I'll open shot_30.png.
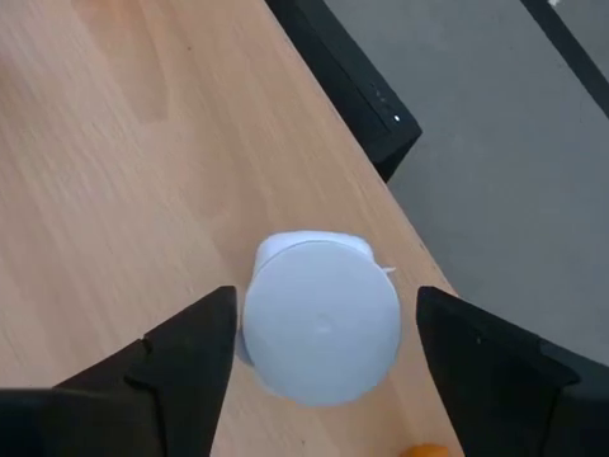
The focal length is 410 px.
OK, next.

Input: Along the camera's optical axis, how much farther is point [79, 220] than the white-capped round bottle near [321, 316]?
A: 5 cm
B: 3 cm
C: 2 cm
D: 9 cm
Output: D
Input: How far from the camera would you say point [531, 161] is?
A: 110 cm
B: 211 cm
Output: A
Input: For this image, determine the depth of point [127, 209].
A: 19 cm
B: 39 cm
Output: A
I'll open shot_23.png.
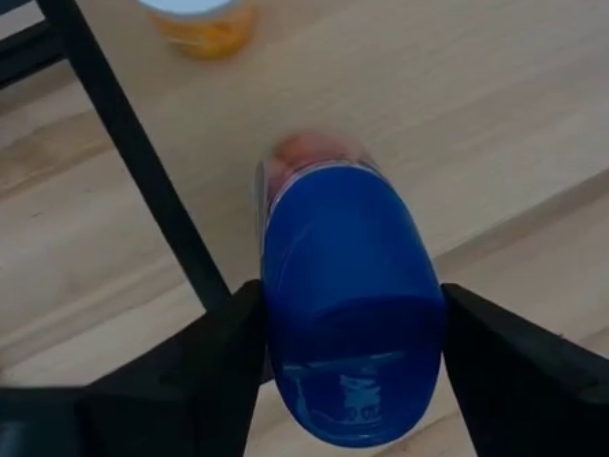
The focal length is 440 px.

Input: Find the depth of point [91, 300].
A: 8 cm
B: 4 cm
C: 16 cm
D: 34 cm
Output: D
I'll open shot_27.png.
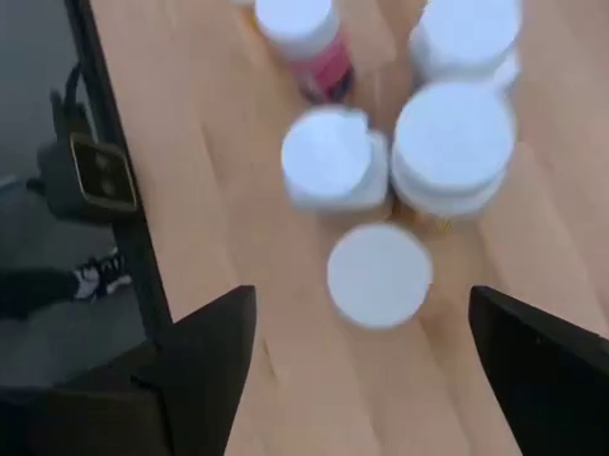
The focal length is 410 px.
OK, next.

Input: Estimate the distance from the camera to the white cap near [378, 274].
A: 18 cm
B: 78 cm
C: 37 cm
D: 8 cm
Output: A
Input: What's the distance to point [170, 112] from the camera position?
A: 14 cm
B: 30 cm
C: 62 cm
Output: B
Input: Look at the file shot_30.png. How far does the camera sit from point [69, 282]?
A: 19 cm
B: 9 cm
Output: A
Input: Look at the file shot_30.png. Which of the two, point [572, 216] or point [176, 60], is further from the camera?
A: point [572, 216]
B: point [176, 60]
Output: A
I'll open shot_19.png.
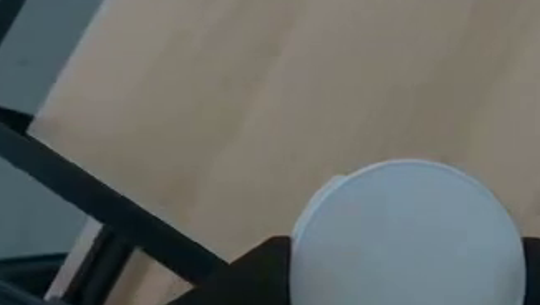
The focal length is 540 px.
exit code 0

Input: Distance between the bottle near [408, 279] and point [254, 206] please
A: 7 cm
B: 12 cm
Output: B
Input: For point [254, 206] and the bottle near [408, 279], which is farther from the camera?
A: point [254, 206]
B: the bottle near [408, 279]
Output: A
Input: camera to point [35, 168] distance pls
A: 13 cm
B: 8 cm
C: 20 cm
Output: C
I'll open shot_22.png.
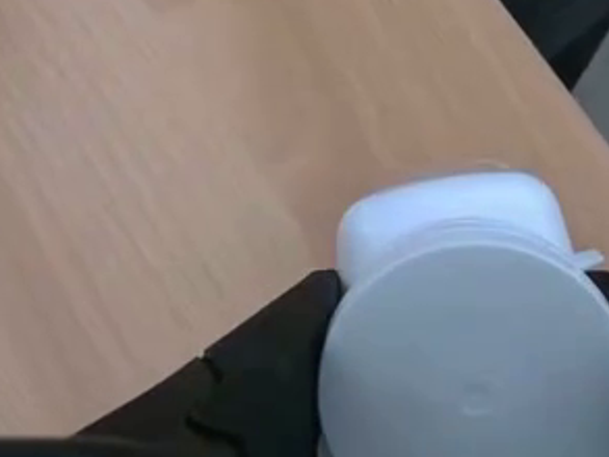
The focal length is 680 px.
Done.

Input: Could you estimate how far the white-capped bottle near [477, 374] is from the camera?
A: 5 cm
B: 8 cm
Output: B
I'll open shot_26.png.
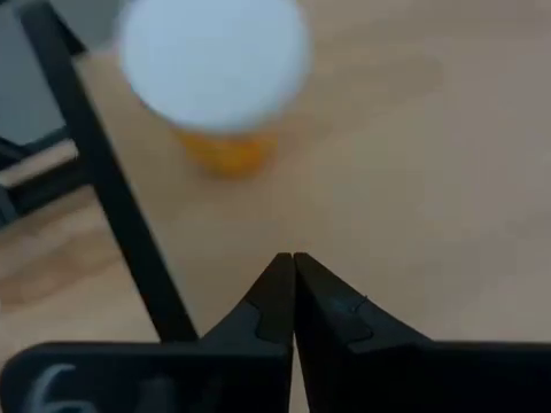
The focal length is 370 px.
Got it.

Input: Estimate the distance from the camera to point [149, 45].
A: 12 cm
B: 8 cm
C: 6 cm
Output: B
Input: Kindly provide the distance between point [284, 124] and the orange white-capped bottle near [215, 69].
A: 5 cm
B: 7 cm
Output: B
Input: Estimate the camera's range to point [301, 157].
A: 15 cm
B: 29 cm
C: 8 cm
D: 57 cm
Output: A
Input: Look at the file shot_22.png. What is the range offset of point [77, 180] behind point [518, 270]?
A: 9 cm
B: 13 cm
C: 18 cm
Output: B
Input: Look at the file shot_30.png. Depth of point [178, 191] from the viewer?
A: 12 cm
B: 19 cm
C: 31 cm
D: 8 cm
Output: B
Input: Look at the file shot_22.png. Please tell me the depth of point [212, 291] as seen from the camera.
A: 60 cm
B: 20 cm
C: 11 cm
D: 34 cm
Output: B
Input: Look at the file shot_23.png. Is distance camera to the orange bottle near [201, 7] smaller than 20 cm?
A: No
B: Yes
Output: B
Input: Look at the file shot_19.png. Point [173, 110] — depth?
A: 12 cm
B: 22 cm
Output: B
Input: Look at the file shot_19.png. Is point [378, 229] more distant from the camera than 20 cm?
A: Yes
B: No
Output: B
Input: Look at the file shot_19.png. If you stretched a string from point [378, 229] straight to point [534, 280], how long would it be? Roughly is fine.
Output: 3 cm
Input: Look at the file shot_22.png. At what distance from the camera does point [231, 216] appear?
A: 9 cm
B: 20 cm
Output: B
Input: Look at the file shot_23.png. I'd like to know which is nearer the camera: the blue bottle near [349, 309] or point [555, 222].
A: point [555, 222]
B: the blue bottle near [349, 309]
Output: B
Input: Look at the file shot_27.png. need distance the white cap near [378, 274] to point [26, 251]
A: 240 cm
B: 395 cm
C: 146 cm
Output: C
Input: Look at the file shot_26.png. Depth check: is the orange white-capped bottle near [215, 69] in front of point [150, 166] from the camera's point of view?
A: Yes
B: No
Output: A
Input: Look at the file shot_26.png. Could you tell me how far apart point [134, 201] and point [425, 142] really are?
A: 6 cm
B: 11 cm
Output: B
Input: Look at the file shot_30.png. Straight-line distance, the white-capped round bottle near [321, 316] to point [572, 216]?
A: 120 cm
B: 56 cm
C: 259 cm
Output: A
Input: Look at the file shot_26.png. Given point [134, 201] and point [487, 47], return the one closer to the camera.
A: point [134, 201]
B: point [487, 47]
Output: A
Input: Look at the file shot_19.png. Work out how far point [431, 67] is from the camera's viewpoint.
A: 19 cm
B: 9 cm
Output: A
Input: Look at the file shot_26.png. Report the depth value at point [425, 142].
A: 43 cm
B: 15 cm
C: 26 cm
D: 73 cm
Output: B
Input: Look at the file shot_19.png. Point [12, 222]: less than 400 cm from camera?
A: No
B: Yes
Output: B
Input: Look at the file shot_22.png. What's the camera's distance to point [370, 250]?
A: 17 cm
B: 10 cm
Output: B
